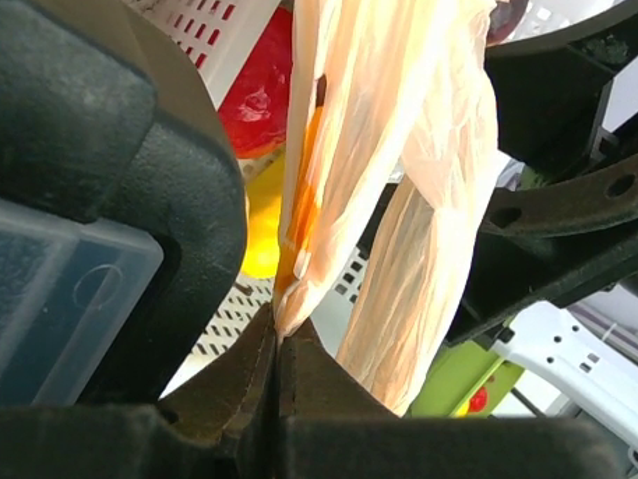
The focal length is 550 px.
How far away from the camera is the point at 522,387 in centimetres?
236.8

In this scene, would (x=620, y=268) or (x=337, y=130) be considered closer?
(x=337, y=130)

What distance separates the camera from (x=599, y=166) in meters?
0.205

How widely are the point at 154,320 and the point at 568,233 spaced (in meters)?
0.121

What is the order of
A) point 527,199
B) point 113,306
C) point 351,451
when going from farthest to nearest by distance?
point 527,199, point 113,306, point 351,451

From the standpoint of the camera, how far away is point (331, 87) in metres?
0.116

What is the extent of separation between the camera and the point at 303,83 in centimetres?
11.6

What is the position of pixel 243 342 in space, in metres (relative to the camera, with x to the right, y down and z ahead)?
(-0.016, 0.021, 0.112)

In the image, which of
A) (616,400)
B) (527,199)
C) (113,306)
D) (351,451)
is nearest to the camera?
(351,451)

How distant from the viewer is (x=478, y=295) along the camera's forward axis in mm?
201

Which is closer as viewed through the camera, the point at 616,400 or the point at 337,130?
the point at 337,130

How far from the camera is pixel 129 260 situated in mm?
63

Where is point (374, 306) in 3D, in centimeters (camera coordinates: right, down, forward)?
(1.5, 1.8, 14.8)

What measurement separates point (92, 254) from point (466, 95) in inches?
4.36

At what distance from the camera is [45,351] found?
0.061 meters

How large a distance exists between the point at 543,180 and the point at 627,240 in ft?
0.330

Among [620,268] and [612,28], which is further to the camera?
[612,28]

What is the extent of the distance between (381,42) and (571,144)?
0.150 metres

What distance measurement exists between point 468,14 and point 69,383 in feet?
0.386

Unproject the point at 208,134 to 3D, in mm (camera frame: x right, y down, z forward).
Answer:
(-13, -12, 64)

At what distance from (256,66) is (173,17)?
0.157 ft

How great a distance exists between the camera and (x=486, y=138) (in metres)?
0.150

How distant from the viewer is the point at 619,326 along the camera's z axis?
0.784m
